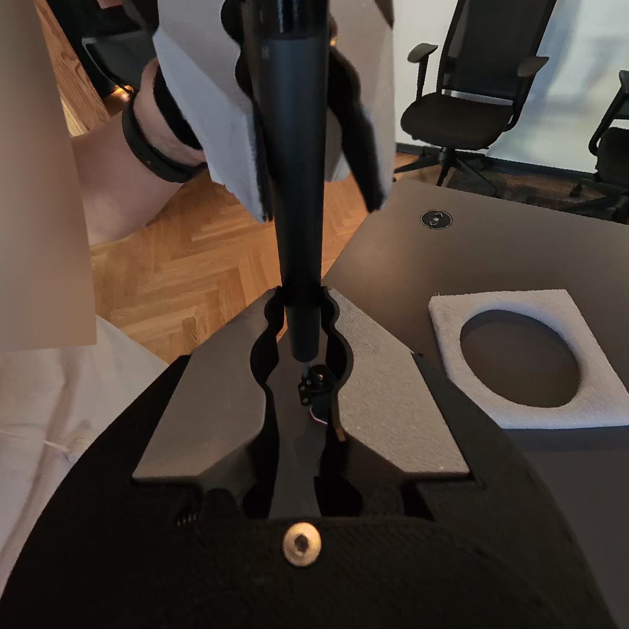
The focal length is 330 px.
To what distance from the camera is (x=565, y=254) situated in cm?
33.3

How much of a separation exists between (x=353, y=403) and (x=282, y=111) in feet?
0.232

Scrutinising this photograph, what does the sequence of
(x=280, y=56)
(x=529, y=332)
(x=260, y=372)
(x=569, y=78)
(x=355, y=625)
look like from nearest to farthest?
(x=355, y=625)
(x=280, y=56)
(x=260, y=372)
(x=529, y=332)
(x=569, y=78)

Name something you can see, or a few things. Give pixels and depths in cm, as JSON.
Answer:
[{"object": "black tube", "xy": [300, 191], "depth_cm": 9.2}]

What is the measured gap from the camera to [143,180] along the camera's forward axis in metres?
0.269

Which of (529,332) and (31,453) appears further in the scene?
(529,332)

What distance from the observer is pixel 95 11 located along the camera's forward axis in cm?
186.1

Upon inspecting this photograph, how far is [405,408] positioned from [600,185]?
103.01 inches

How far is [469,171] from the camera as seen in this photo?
6.556 feet

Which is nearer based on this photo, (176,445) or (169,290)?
(176,445)

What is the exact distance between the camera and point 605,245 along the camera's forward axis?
0.335 meters

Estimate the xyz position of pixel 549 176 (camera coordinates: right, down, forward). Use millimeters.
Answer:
(1507, -887, 2142)

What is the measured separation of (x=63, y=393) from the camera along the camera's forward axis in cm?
21.4

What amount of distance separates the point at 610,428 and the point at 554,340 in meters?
0.074

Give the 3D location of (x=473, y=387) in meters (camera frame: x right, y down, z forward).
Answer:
(0.119, 0.056, 0.247)

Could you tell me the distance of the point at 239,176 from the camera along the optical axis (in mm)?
86

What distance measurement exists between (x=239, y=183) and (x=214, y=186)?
2.612 meters

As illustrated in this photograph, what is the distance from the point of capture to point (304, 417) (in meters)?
0.256
